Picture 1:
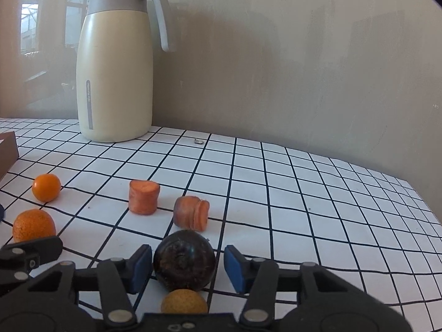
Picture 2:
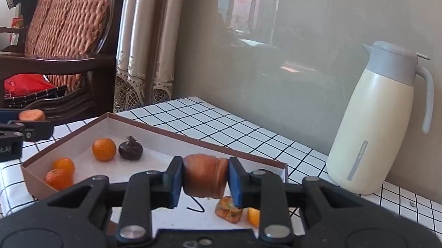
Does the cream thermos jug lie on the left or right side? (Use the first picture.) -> Left
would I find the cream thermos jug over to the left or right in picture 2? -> Right
